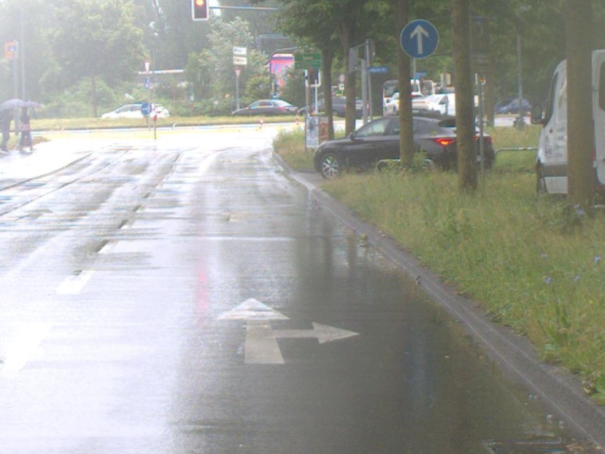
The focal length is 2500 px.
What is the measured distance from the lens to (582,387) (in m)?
12.6

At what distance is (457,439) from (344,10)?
24424mm

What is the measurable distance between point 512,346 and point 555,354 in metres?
1.26

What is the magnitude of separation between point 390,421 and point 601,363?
2511cm

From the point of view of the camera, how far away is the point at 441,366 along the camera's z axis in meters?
38.3

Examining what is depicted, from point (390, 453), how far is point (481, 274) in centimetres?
1756

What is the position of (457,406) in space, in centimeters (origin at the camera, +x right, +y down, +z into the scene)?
(236, 273, 3834)

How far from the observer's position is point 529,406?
16088 mm

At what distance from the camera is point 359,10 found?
200ft

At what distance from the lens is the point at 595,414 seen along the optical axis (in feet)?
40.6

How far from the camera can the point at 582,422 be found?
12608mm

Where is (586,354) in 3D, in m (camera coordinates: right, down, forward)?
(1.57, 0.70, 13.96)

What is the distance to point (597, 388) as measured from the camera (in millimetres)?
13019

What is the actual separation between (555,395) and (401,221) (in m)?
17.9

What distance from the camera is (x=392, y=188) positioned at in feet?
126

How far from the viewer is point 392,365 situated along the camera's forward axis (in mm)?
38362

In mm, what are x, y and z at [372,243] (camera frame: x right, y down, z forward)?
(881, 202, 31590)

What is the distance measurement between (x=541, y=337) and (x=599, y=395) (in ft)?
10.6
